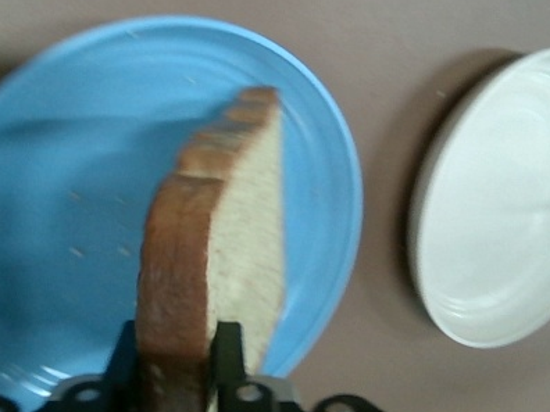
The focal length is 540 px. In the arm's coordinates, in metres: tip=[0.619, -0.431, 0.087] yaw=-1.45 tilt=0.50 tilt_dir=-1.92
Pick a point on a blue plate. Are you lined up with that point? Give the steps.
Blue plate: at (42, 185)
Spot straight below the gripper: (107, 239)
Gap right in the picture ≈ -0.024 m
Gap up in the picture ≈ 0.031 m
Picture right, in the arm's axes = (cos(yaw), sin(yaw)) = (cos(-1.45), sin(-1.45)) = (0.121, -0.993)
Picture up, in the arm's axes = (-sin(yaw), cos(yaw)) = (0.993, 0.121)
Move = gap right × picture right + gap up × picture up = -0.024 × (0.121, -0.993) + 0.031 × (0.993, 0.121) = (0.028, 0.028) m
New position = tip + move = (0.619, -0.431) + (0.028, 0.028) = (0.647, -0.403) m
Length of the move = √(0.028² + 0.028²) = 0.040 m
Lined up (within 0.02 m)? 0.040 ≥ 0.02, so no
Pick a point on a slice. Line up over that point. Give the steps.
Slice: at (213, 257)
Spot straight below the gripper: (107, 239)
Gap right in the picture ≈ 0.002 m
Gap up in the picture ≈ 0.042 m (measured in the arm's xy plane; from this camera angle, the point appears below the landing spot)
Picture right, in the arm's axes = (cos(yaw), sin(yaw)) = (cos(-1.45), sin(-1.45)) = (0.121, -0.993)
Picture up, in the arm's axes = (-sin(yaw), cos(yaw)) = (0.993, 0.121)
Move = gap right × picture right + gap up × picture up = 0.002 × (0.121, -0.993) + 0.042 × (0.993, 0.121) = (0.042, 0.003) m
New position = tip + move = (0.619, -0.431) + (0.042, 0.003) = (0.661, -0.428) m
Length of the move = √(0.042² + 0.003²) = 0.042 m
Lined up already (within 0.02 m)? 0.042 ≥ 0.02, so no
